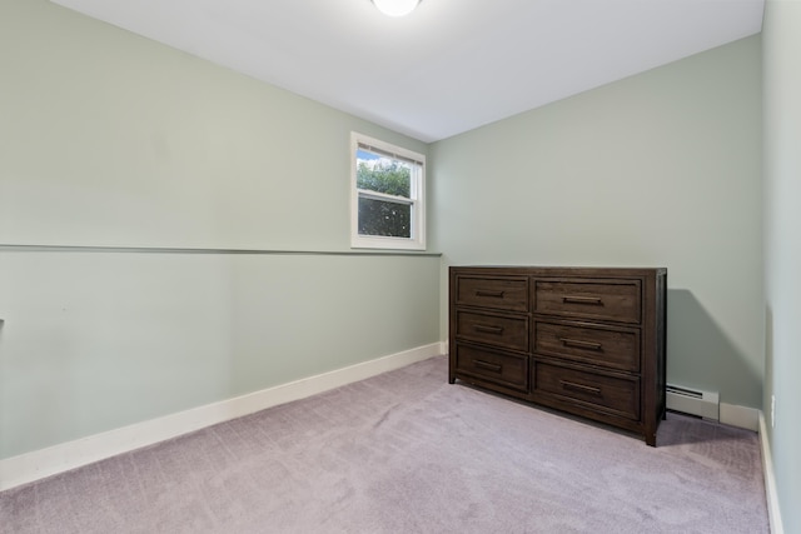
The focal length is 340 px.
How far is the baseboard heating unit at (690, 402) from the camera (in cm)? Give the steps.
Endpoints: (666, 397), (720, 407)
Physical size ≈ 34.5 cm
Apparent size = √((720 − 666)² + (407 − 397)²) = 55 px
Depth = focal length × physical size / apparent size = 340 × 34.5 / 55 = 213.3 cm
